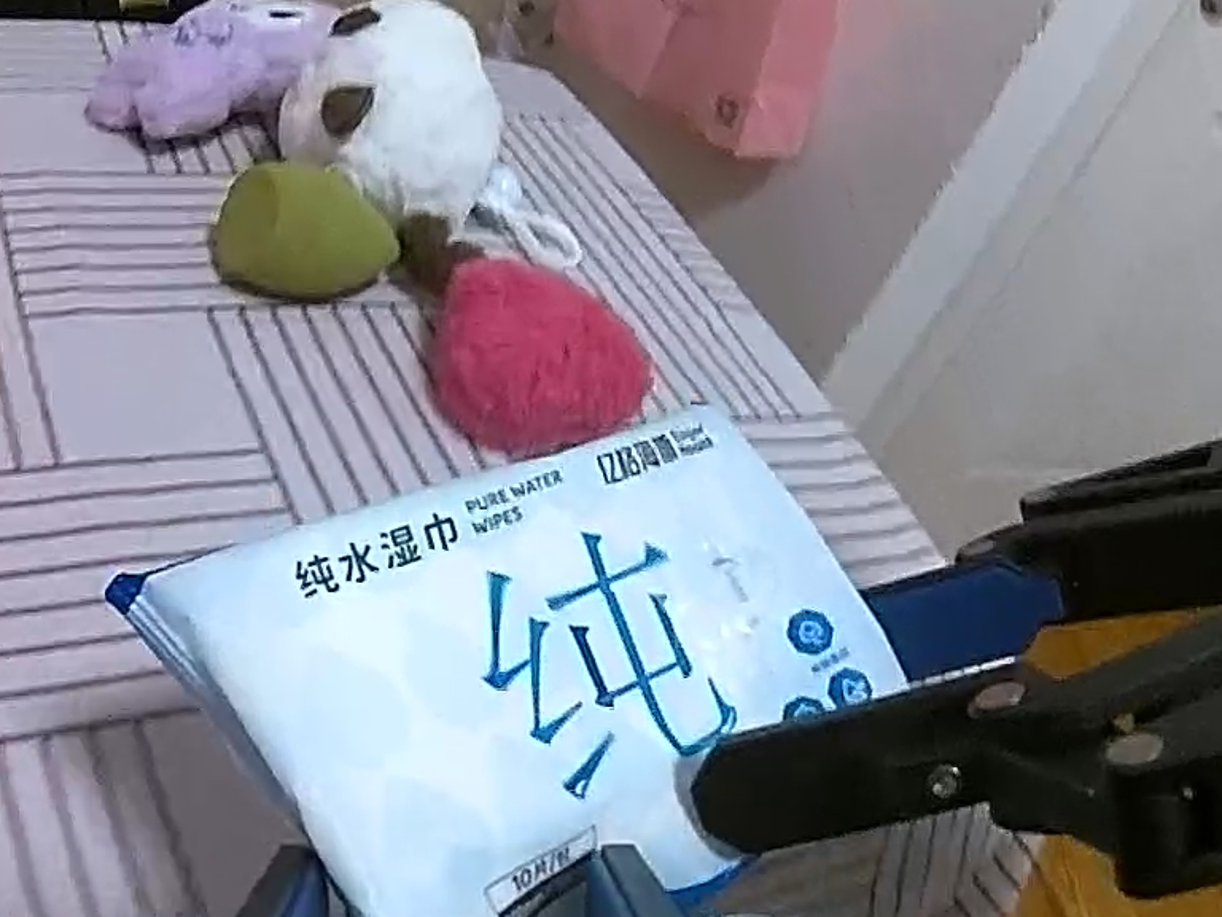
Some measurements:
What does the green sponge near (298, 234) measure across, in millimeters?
56 millimeters.

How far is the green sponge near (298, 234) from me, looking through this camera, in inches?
13.1 inches.

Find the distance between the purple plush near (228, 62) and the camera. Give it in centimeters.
37.7 centimeters.

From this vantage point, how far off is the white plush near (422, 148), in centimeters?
35.2 centimeters.

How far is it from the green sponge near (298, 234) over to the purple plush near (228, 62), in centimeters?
9.7 centimeters.

